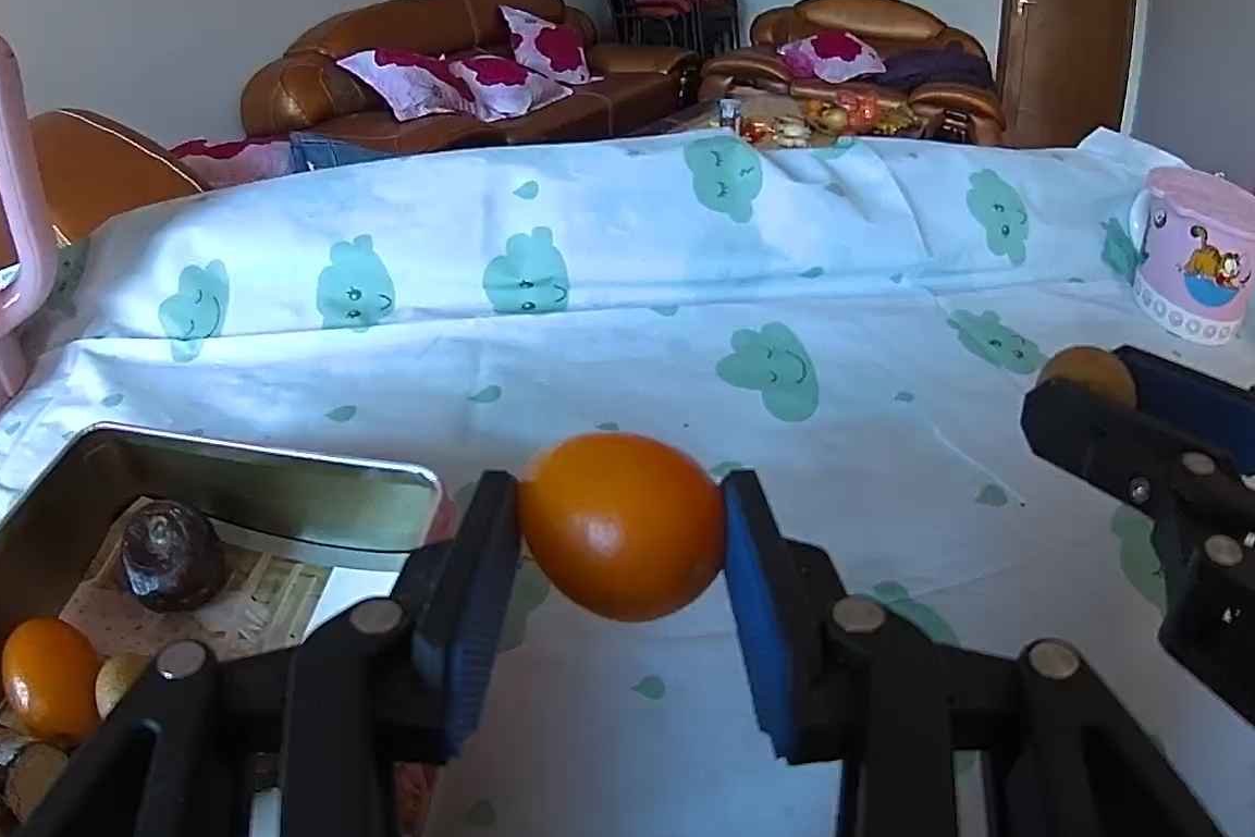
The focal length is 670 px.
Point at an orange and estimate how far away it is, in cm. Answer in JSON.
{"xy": [622, 527], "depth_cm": 10.4}
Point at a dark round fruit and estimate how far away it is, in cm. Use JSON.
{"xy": [171, 553], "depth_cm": 16.4}
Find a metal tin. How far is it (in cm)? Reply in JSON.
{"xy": [256, 459], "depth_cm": 17.9}
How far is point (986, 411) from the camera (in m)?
0.252
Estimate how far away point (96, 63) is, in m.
1.537
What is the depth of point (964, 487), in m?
0.217
